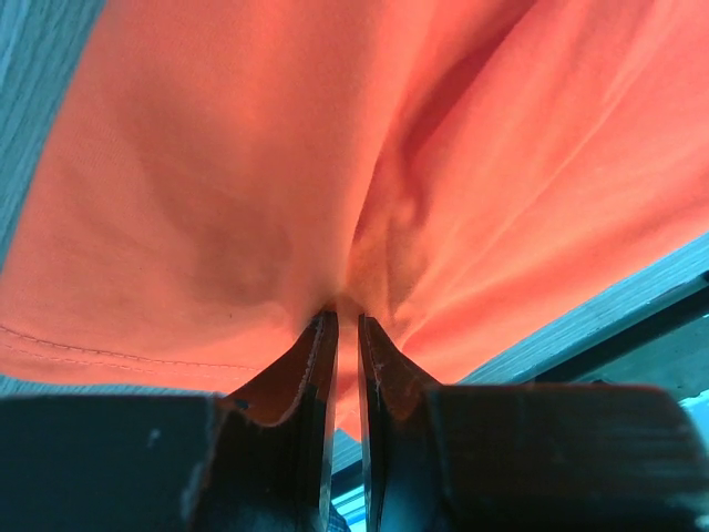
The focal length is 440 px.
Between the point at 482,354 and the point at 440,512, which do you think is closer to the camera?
the point at 440,512

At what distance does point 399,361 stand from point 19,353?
0.113 m

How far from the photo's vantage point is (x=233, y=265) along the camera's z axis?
12.6 cm

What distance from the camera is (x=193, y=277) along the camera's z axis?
4.98 inches

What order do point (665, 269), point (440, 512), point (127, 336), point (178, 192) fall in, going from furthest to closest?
point (665, 269) → point (127, 336) → point (178, 192) → point (440, 512)

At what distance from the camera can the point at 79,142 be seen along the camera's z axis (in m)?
0.096

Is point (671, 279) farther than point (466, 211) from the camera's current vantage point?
Yes

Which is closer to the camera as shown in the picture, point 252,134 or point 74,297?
point 252,134

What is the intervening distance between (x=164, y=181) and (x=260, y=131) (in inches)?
1.08

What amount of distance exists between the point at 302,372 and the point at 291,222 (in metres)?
0.043

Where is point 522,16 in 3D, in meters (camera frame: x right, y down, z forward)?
(0.035, -0.053, 0.091)

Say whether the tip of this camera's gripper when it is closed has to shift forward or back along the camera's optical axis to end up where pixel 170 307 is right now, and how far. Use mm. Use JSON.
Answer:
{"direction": "back", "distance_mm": 18}

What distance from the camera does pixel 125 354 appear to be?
140mm

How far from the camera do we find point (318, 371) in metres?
0.092

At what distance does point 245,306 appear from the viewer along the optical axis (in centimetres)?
13.8

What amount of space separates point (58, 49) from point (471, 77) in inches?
3.44

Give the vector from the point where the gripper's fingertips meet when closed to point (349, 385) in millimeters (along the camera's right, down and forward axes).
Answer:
(1, 28, 24)

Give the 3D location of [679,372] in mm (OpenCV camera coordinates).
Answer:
(194, 63, 258)

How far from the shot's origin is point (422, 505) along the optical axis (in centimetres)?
4.0

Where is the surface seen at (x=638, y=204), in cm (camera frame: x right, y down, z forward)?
(8.3, -1.9, 12.7)

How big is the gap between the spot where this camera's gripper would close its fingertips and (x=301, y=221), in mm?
47

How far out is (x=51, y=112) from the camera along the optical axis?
9.5 centimetres

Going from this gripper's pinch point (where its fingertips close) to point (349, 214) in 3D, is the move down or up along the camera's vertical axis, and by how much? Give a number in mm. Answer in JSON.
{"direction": "up", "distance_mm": 32}

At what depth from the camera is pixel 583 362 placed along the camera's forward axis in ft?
0.806

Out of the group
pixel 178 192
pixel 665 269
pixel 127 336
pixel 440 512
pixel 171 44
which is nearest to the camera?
pixel 440 512

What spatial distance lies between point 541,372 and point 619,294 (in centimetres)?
8.2
